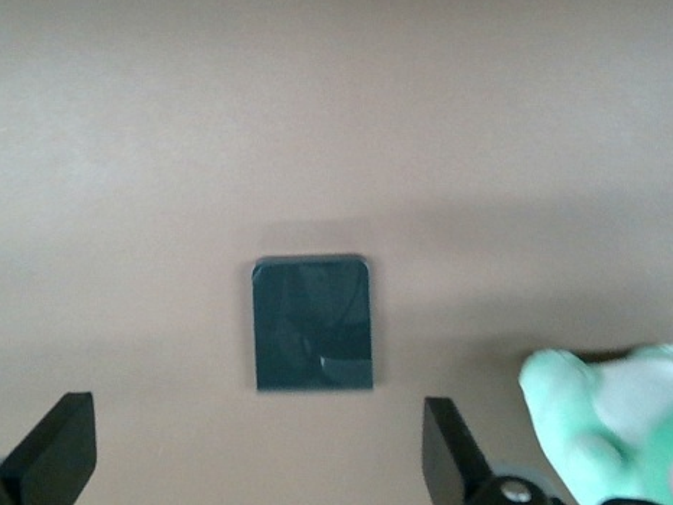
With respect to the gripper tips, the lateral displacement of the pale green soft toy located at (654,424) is 16.1 cm right.
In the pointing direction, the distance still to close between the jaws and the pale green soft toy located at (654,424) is 6.5 cm.
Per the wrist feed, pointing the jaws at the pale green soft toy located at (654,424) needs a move down.
